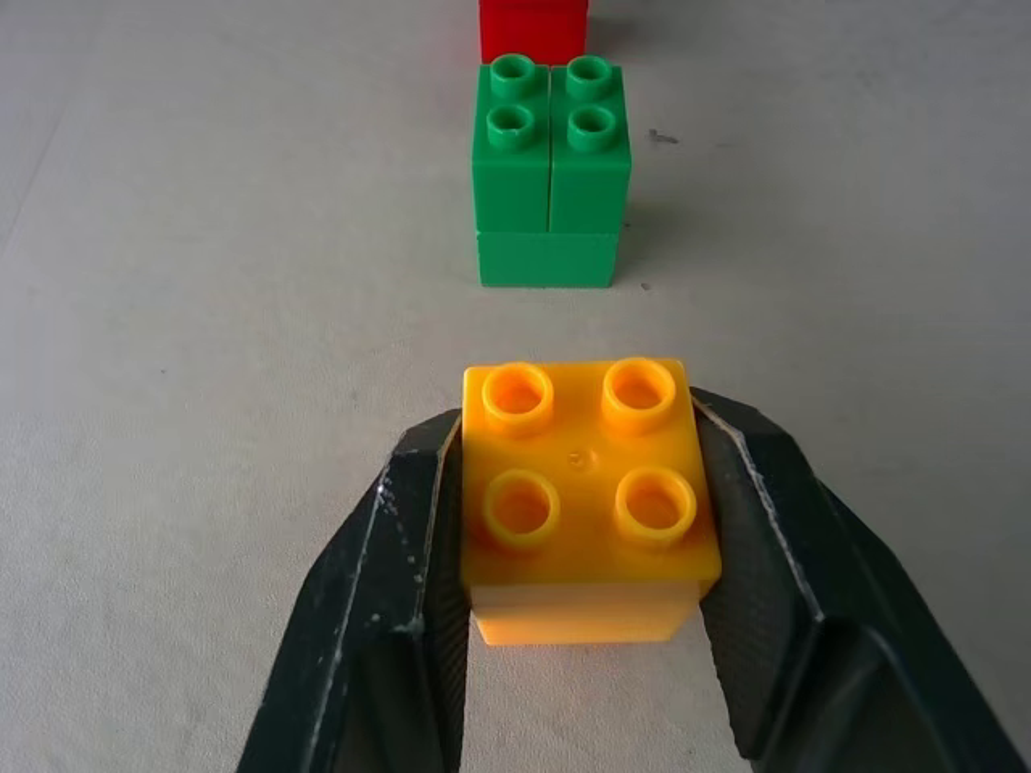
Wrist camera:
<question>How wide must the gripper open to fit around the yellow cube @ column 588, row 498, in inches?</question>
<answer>Something like 1.2 inches.</answer>
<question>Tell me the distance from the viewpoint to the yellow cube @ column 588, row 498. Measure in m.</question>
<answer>Looks like 0.082 meters.</answer>
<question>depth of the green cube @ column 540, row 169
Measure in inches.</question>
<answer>I'd estimate 4.9 inches.</answer>
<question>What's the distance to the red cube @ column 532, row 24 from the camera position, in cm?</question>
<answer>Close to 17.7 centimeters.</answer>
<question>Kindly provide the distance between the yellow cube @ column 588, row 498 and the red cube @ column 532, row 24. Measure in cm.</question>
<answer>Estimated: 15.0 centimeters.</answer>
